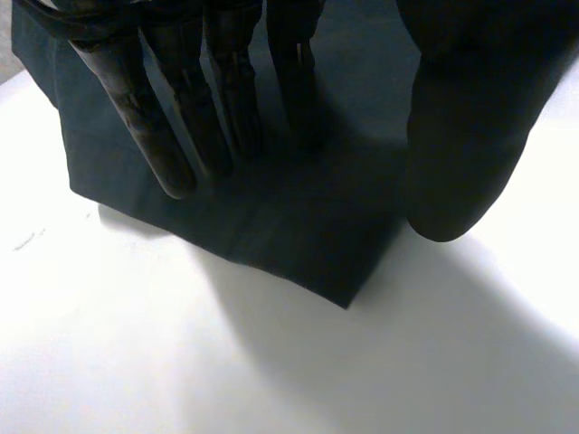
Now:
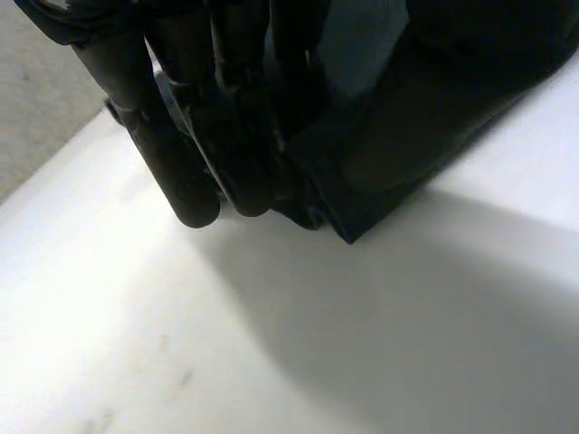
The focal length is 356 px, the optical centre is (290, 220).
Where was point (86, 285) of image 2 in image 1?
[49, 159]
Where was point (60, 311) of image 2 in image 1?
[28, 173]
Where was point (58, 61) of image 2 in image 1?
out of view
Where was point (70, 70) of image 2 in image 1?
out of view
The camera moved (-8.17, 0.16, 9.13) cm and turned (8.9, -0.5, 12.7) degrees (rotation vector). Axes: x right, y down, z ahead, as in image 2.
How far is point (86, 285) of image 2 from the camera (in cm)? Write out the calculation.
In image 1: (49, 159)
Lens distortion: small
Without the rotation = (49, 159) rotated by (-8.9, 0.5, -12.7) degrees = (53, 268)
Disparity in x = 53 - 86 = -33 px
Pixels from centre = 53 - 290 = -237 px
Depth = (focal length · move right - pixels from centre · move ahead) / disparity = (356 · (-8.17) - (-237) · 9.13) / (-33) = (-2908.52 - (-2163.81)) / (-33) = -744.71 / (-33) = 22.6 cm
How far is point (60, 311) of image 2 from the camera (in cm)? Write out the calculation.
In image 1: (28, 173)
Lens distortion: small
Without the rotation = (28, 173) rotated by (-8.9, 0.5, -12.7) degrees = (34, 286)
Disparity in x = 34 - 60 = -26 px
Pixels from centre = 34 - 290 = -256 px
Depth = (focal length · move right - pixels from centre · move ahead) / disparity = (356 · (-8.17) - (-256) · 9.13) / (-26) = (-2908.52 - (-2337.28)) / (-26) = -571.24 / (-26) = 22.0 cm
